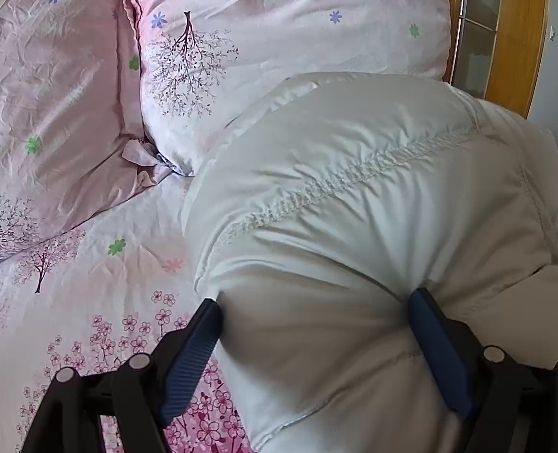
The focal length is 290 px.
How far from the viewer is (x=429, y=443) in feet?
0.187

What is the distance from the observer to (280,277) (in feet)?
0.359

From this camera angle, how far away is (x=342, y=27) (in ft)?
1.022

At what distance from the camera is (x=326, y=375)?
0.276 ft

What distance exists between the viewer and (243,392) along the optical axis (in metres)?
0.099

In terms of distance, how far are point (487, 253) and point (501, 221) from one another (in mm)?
19

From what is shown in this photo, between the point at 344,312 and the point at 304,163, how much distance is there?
6.8 cm

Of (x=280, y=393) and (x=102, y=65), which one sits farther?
(x=102, y=65)

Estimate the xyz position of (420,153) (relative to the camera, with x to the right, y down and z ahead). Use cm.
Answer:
(6.2, -3.3, 11.5)

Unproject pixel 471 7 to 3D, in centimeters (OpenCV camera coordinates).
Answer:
(90.4, -111.0, 88.3)

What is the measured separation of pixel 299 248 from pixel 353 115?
74 millimetres

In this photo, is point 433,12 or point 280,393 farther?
point 433,12

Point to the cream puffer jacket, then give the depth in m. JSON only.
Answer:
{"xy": [363, 203], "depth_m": 0.111}

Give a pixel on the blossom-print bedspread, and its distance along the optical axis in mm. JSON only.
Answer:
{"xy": [81, 298], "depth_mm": 229}

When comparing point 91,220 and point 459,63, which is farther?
point 459,63

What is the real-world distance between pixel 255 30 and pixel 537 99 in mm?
1719

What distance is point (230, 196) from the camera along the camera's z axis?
146mm

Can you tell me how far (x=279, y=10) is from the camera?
0.970 ft

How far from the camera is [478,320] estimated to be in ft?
0.282
